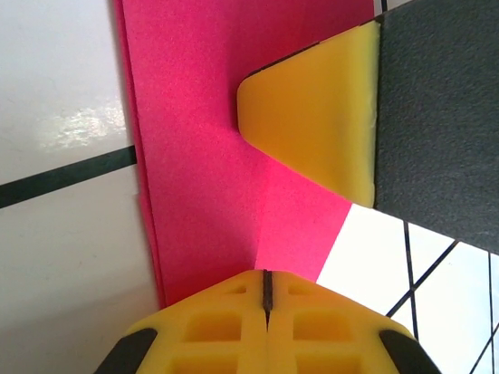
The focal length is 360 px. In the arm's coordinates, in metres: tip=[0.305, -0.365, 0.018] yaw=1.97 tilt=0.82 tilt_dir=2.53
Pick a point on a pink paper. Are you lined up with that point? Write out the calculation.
Pink paper: pixel (211, 11)
Going straight down, the gripper lands at: (246, 279)
Gap right in the image ≈ -0.013 m
Gap up in the image ≈ 0.070 m
Image right, in the arm's axes = (cos(yaw), sin(yaw)) = (cos(1.97), sin(1.97)) = (-0.389, 0.921)
Image up, in the arm's axes = (-sin(yaw), cos(yaw)) = (-0.921, -0.389)
Move = gap right × image right + gap up × image up = -0.013 × (-0.389, 0.921) + 0.070 × (-0.921, -0.389) = (-0.059, -0.039) m
New position = tip + move = (0.305, -0.365) + (-0.059, -0.039) = (0.246, -0.404) m
Distance to move = √((-0.059)² + (-0.039)²) = 0.071 m
Lined up (within 0.02 m)? 0.071 ≥ 0.02, so no
